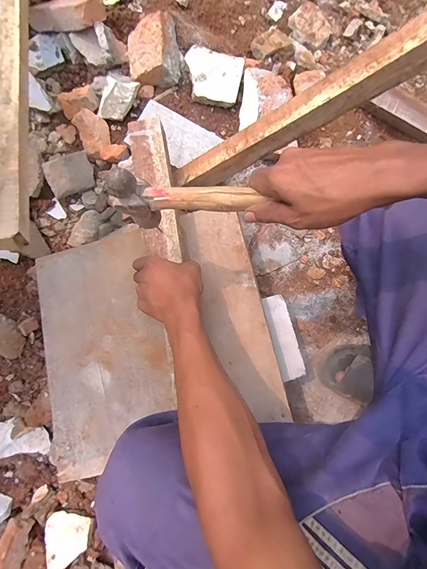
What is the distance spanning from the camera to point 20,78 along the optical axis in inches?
21.99

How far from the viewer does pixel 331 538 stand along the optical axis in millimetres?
317

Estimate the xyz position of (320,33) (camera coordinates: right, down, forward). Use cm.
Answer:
(24.5, -57.4, 75.2)

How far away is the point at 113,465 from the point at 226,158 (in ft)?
1.538

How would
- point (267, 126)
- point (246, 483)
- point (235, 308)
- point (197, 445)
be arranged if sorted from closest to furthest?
point (246, 483) → point (197, 445) → point (267, 126) → point (235, 308)

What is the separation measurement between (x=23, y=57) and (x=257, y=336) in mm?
635

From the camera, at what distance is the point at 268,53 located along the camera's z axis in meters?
0.741

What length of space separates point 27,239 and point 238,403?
0.389 m

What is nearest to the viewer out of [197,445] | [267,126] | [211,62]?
[197,445]

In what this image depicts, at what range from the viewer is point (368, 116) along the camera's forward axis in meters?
0.758

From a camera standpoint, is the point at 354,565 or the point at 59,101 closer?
the point at 354,565

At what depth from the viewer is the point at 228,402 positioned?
0.328 m

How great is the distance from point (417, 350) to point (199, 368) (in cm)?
30.5

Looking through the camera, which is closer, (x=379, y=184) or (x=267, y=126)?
(x=379, y=184)

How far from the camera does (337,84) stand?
43.4 centimetres

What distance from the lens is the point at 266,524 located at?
237mm

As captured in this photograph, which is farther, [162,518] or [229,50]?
[229,50]

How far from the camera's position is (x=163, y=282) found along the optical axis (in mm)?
464

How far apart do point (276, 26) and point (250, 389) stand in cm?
82.1

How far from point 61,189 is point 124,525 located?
634 mm

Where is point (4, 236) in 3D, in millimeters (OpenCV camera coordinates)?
(-297, -68, 468)

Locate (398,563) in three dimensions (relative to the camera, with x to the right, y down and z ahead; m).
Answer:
(0.183, 0.275, 0.324)

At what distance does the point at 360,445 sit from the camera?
0.401 m
